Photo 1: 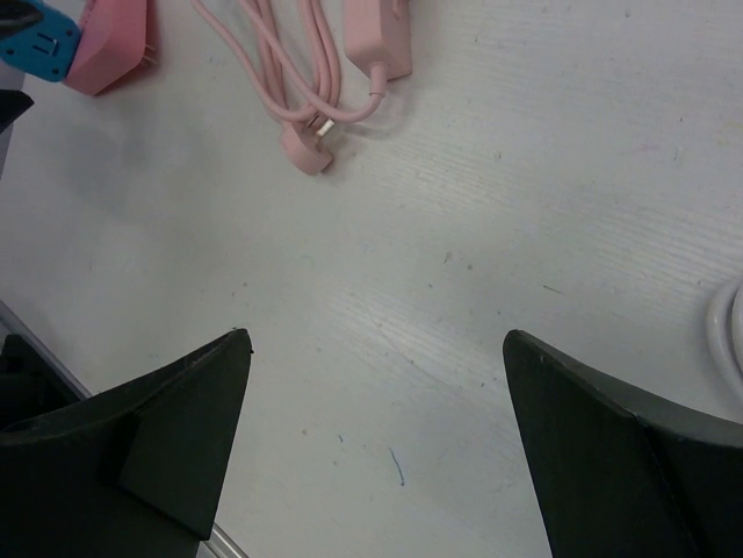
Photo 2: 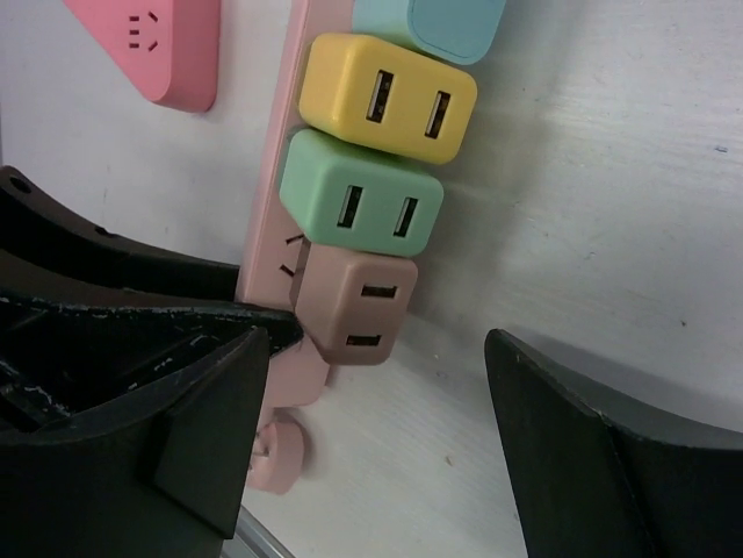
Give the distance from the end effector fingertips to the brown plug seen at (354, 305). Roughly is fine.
2cm
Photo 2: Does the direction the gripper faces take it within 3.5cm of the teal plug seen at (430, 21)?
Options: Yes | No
No
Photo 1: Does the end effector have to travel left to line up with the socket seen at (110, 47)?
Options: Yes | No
Yes
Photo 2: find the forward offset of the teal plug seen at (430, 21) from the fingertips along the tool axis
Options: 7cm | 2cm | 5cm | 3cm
5cm
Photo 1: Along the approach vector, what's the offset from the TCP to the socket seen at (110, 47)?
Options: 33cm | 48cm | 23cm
33cm
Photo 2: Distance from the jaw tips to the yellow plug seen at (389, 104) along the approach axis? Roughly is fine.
3cm
